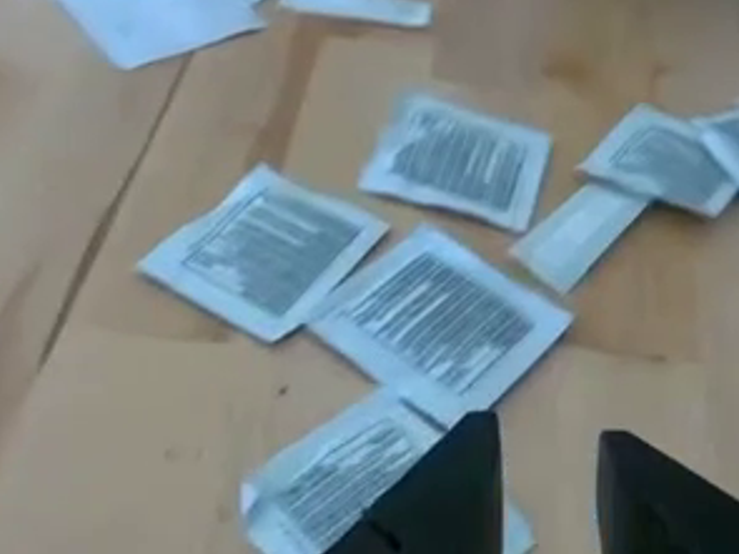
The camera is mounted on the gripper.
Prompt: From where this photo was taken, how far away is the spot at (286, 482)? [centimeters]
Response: About 19.1 cm.

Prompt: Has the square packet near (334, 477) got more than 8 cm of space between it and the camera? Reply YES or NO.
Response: YES.

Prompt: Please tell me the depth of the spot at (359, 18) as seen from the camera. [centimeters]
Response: About 33.2 cm.

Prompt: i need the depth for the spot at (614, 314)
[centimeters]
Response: About 23.1 cm.

